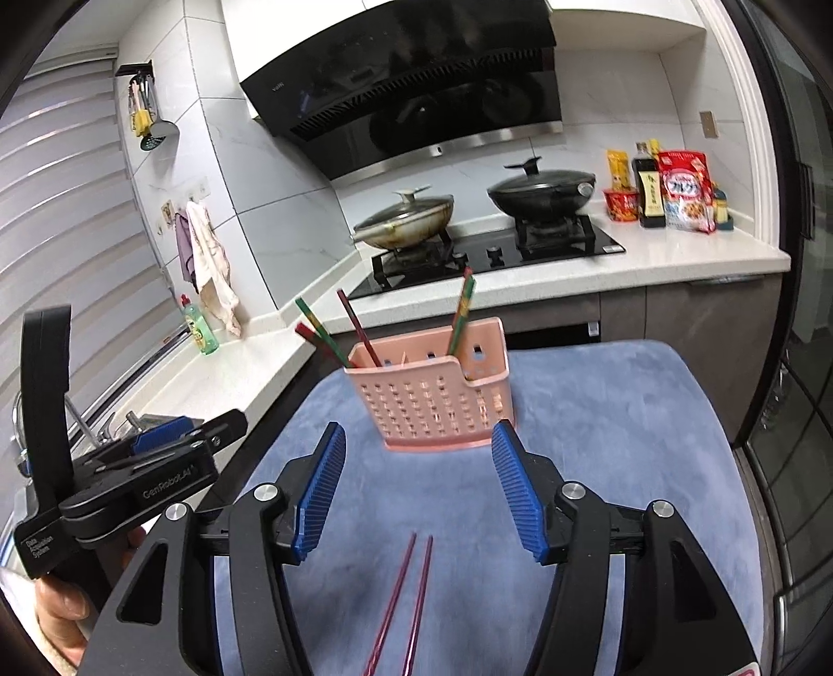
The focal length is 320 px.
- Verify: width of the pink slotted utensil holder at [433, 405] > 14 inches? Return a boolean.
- false
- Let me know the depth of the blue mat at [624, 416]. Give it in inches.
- roughly 13.9 inches
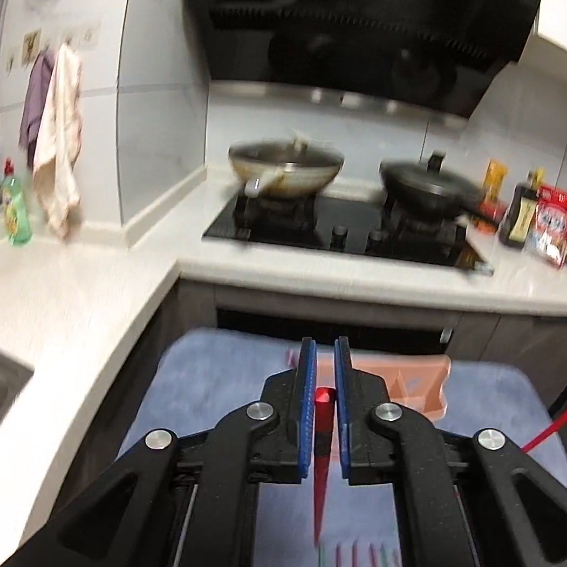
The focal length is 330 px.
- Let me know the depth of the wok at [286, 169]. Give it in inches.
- roughly 30.2 inches
